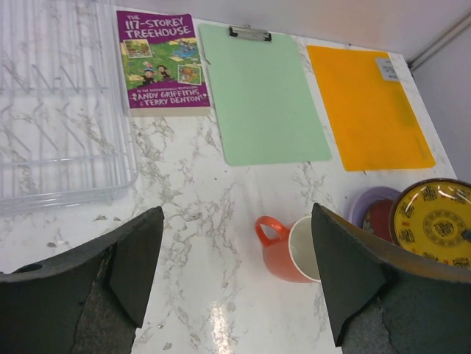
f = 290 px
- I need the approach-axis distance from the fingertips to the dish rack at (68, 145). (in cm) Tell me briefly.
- The dish rack: 21.1 cm.
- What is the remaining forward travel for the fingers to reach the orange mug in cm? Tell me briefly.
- 6.9 cm.
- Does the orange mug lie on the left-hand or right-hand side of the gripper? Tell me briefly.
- The orange mug? right.
